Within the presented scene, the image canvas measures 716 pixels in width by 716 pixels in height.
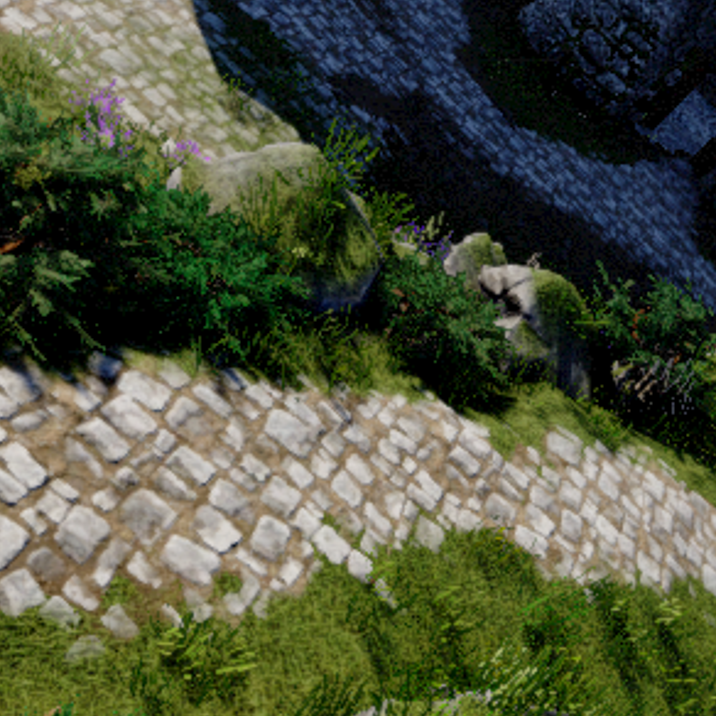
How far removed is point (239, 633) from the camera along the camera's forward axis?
5866 mm

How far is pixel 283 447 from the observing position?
282 inches

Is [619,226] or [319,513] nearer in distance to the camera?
[319,513]

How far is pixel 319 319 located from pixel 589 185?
1370 centimetres

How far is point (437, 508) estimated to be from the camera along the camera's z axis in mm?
7967

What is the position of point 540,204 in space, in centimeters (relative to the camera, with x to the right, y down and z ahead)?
(433, -352, 1827)

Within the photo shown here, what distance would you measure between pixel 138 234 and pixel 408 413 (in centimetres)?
328

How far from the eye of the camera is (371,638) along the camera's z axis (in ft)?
21.0

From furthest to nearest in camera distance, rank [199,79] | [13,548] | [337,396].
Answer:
1. [199,79]
2. [337,396]
3. [13,548]

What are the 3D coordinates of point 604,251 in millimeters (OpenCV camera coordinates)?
(5994, -2521, 18645)

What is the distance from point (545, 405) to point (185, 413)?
523 centimetres

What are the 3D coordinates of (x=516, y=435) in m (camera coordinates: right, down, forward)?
(1.95, 0.96, 9.34)

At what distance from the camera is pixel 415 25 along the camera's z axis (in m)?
20.2

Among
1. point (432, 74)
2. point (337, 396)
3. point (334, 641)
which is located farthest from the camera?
point (432, 74)

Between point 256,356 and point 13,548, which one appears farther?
point 256,356

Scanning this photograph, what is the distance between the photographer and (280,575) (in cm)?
636

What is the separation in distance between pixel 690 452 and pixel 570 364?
2.52m

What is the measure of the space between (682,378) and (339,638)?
7640 millimetres

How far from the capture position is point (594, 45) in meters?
22.7

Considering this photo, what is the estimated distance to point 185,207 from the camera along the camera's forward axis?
329 inches

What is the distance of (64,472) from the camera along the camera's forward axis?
19.2ft

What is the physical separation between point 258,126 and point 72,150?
24.2 feet

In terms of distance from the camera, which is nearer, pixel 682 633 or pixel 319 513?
pixel 319 513
